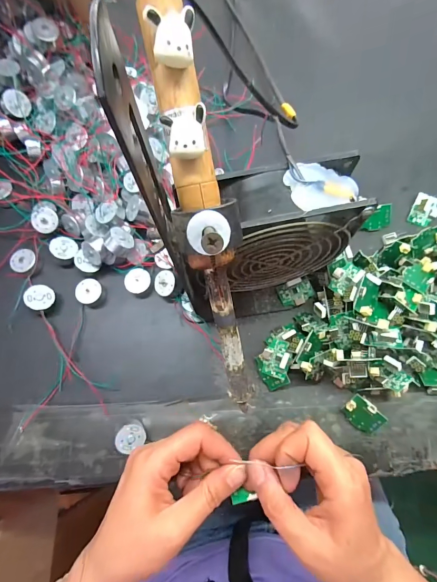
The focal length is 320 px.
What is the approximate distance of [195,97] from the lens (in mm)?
150

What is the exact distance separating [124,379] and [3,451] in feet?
0.375

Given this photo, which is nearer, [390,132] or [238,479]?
[238,479]

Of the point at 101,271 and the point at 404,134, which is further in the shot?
the point at 404,134

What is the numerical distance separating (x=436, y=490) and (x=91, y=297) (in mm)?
1149

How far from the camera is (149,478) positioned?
20.2cm

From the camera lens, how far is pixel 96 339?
0.966 feet

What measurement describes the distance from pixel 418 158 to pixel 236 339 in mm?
310

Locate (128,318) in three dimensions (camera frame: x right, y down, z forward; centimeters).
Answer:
(-8.4, 2.6, 30.3)

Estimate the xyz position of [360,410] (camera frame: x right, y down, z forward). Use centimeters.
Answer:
(11.7, 9.9, 26.2)

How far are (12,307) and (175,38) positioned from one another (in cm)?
26.9

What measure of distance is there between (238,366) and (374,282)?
5.75 inches

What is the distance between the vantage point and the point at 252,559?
323 millimetres

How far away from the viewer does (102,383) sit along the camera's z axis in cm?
28.0

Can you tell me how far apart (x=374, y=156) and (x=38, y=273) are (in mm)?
365

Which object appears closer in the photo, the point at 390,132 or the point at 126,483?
the point at 126,483

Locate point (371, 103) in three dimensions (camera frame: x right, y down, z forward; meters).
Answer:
(0.172, -0.209, 0.366)

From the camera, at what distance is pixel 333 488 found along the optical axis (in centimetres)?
18.8

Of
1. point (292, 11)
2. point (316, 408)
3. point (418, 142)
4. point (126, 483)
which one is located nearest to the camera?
point (126, 483)

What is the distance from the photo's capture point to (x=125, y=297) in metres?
0.310

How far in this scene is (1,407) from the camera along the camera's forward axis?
0.282 m

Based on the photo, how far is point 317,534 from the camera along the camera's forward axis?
18.9 centimetres

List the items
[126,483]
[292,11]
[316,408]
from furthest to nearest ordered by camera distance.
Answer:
[292,11]
[316,408]
[126,483]
